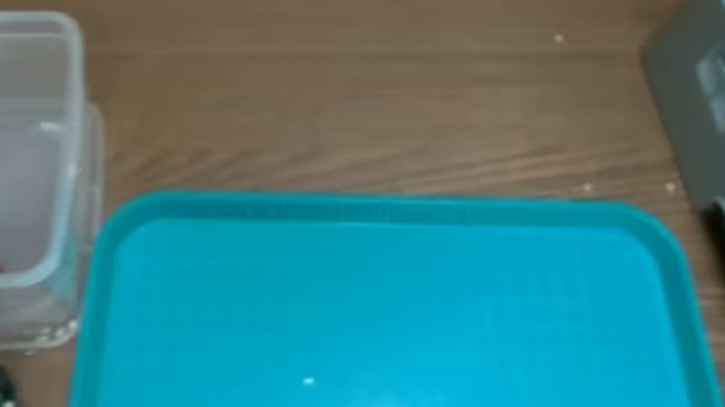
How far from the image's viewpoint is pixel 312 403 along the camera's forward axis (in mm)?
465

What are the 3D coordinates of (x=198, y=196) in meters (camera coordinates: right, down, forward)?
(-0.114, -0.005, 0.508)

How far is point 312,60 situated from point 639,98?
0.886 feet

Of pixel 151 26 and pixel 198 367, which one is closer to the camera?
pixel 198 367

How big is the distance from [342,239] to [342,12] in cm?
21.2

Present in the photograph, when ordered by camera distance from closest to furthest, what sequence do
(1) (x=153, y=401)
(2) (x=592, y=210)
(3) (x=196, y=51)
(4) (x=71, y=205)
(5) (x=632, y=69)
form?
(4) (x=71, y=205)
(1) (x=153, y=401)
(2) (x=592, y=210)
(3) (x=196, y=51)
(5) (x=632, y=69)

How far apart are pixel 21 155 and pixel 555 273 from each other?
39.1 cm

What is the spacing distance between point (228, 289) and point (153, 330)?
0.055 m

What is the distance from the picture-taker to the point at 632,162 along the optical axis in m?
0.584

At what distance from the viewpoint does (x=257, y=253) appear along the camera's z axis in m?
0.508

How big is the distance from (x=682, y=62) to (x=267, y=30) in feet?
1.079

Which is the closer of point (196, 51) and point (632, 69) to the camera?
point (196, 51)

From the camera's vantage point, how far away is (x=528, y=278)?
0.524 metres

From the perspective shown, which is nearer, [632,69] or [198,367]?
[198,367]

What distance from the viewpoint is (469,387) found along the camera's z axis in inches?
18.99

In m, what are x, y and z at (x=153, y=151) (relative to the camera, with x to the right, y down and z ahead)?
(-0.155, -0.039, 0.541)

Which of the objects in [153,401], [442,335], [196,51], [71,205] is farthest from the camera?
[196,51]

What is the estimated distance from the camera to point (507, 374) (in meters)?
0.490

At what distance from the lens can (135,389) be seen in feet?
1.493

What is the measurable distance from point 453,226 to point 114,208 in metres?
0.242

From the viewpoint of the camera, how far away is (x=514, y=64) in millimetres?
616

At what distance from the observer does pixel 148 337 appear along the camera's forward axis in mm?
472

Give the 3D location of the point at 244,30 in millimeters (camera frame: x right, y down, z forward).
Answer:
(-98, -142, 602)
